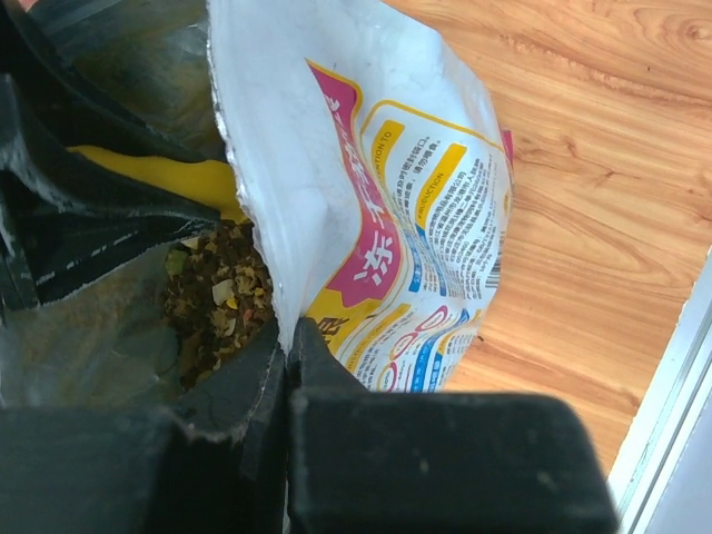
1. Estimate the camera's range to the spot at pixel <504, 90>.
about 401 millimetres
2. Is the spot at pixel <32, 177> nearer than 210 millimetres to the camera or not? Answer yes or no.
yes
3. Range to the spot at pixel <649, 167>?
about 413 millimetres
4. What's the camera depth reading for the spot at pixel <537, 267>?
about 421 millimetres
5. What's farther from the viewpoint: the spot at pixel <147, 174> or the spot at pixel <314, 241>?
the spot at pixel <147, 174>
6. How far is the spot at pixel <504, 90> located from the spot at pixel <314, 241>?
about 333 millimetres
7. The spot at pixel <23, 372> is less than 82 millimetres from camera, true? Answer yes or no.
no
